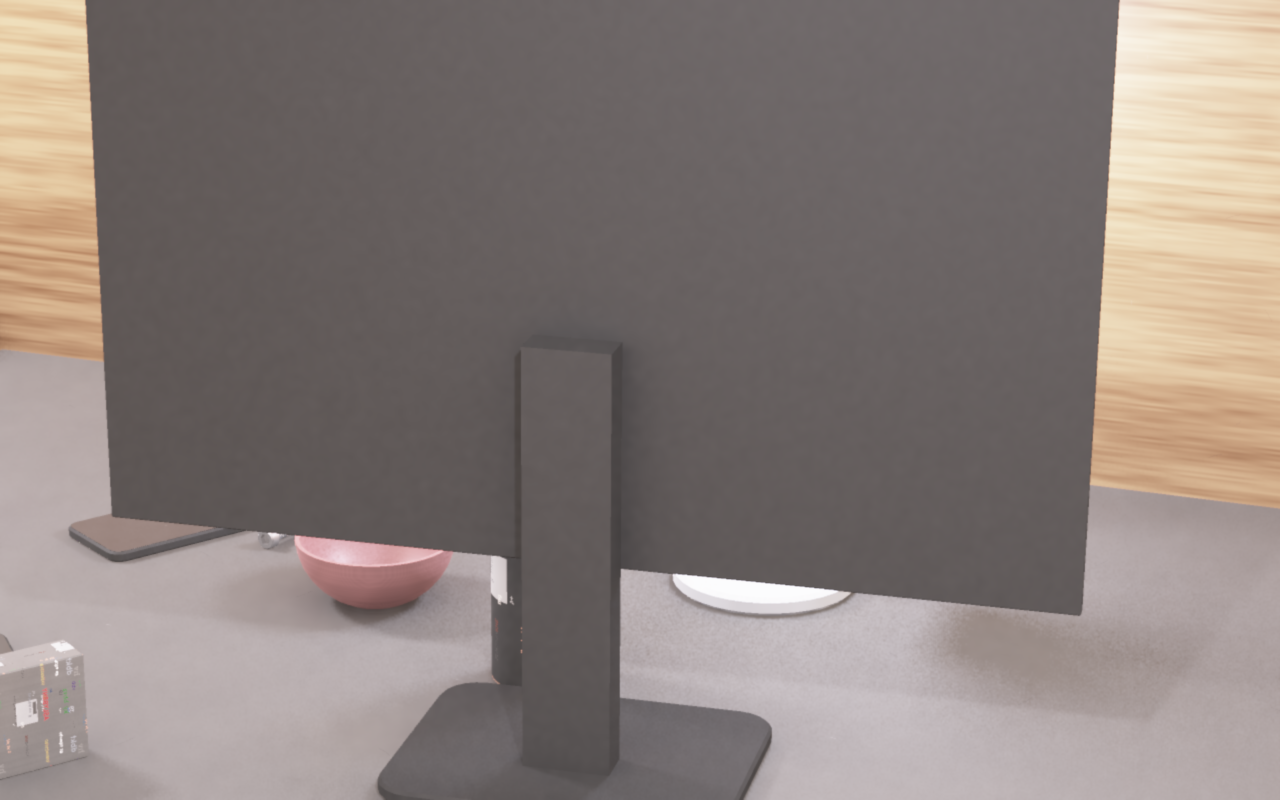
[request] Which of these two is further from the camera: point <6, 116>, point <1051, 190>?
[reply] point <6, 116>
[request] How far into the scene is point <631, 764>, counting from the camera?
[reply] approx. 1.81 m
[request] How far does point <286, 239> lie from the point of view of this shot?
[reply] approx. 1.77 m
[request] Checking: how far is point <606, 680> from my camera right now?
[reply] approx. 1.78 m
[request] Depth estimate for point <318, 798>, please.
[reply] approx. 1.79 m
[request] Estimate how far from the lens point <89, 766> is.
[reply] approx. 1.82 m
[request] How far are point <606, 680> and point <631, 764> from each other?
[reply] approx. 0.07 m
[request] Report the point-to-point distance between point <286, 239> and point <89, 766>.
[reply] approx. 0.35 m
